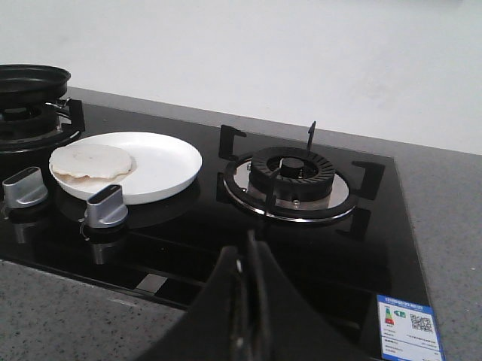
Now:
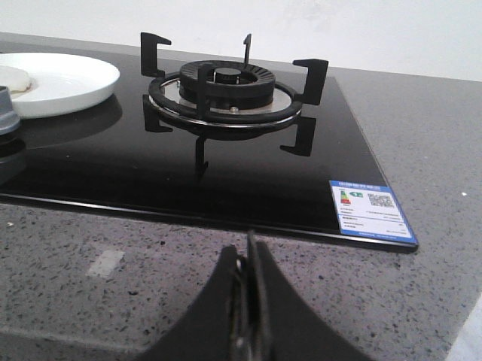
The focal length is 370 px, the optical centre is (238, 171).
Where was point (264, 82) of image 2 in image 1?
[325, 177]
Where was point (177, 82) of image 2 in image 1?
[247, 164]
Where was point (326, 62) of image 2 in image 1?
[382, 166]
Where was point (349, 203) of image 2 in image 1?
[392, 323]
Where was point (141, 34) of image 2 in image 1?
[222, 127]
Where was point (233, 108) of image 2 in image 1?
[295, 201]
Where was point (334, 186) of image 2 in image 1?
[380, 302]
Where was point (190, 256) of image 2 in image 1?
out of view
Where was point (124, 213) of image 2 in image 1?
hidden
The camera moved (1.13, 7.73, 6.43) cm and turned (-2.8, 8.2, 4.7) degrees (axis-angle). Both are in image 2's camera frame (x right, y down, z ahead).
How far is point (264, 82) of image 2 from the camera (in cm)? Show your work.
Match in image 1: (325, 177)
Lens distortion: small
With the camera's turn undone = (325, 177) rotated by (2.8, -8.2, -4.7) degrees = (270, 154)
Disparity in y = 154 - 82 = 72 px
Pixels from centre = 154 - 171 = -17 px
Depth = (focal length · move down - pixels from centre · move ahead) / disparity = (370 · 7.73 - (-17) · 6.43) / 72 = (2860.1 - (-109.31)) / 72 = 2969.41 / 72 = 41.2 cm
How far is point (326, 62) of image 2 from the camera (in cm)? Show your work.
Match in image 1: (382, 166)
Lens distortion: small
With the camera's turn undone = (382, 166) rotated by (2.8, -8.2, -4.7) degrees = (323, 139)
Disparity in y = 139 - 62 = 77 px
Pixels from centre = 139 - 171 = -32 px
Depth = (focal length · move down - pixels from centre · move ahead) / disparity = (370 · 7.73 - (-32) · 6.43) / 77 = (2860.1 - (-205.76)) / 77 = 3065.86 / 77 = 39.8 cm
